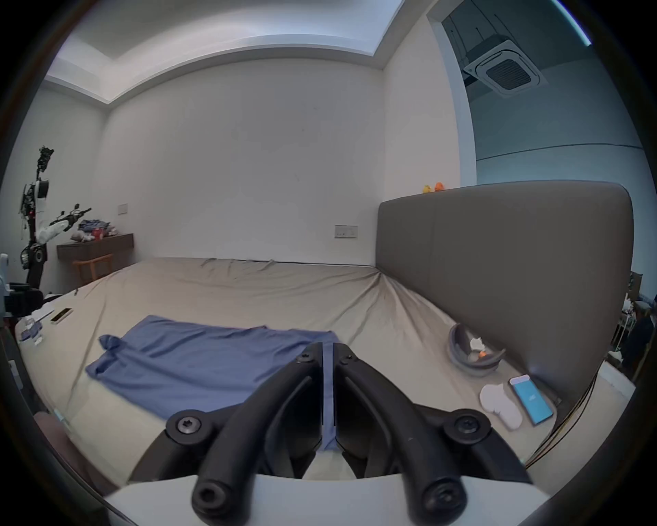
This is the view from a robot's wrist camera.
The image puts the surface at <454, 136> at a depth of 62 cm.
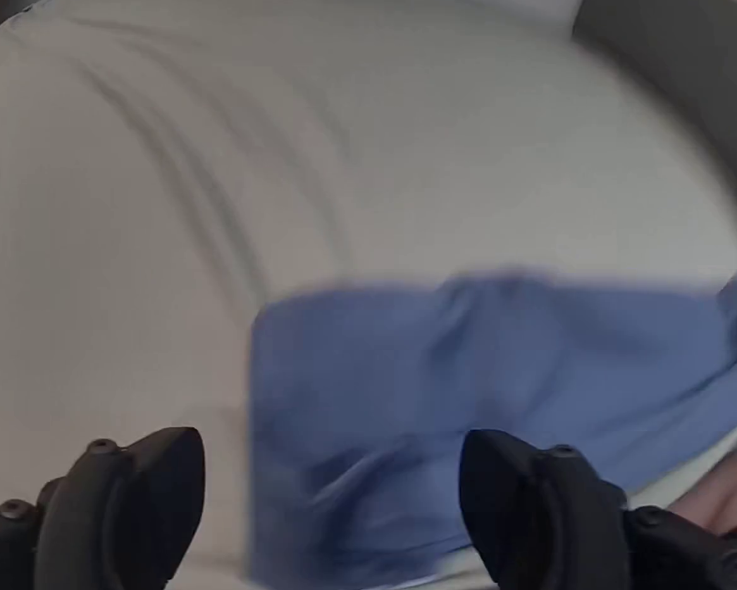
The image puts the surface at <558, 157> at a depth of 33 cm.
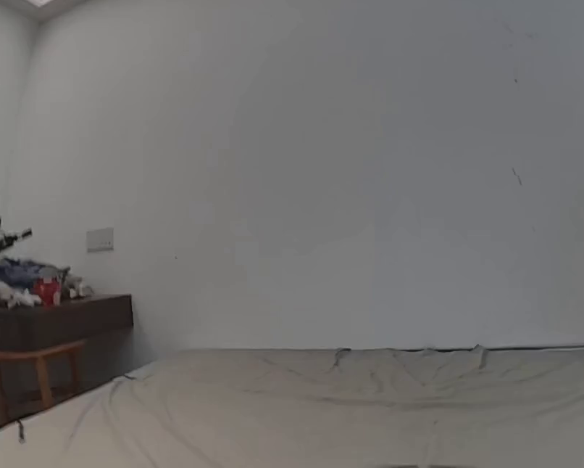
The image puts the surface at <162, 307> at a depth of 173 cm.
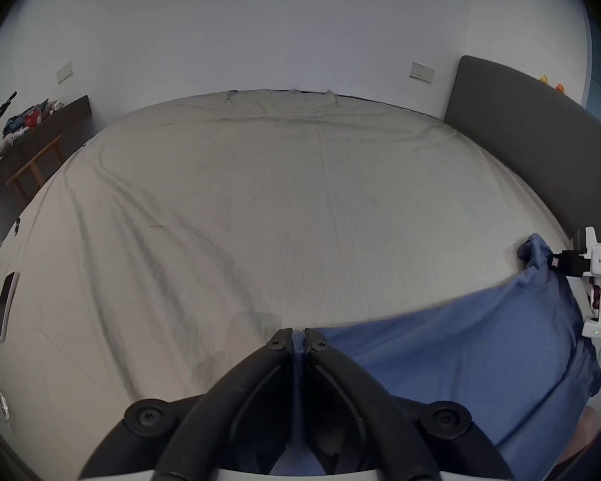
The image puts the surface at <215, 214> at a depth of 26 cm.
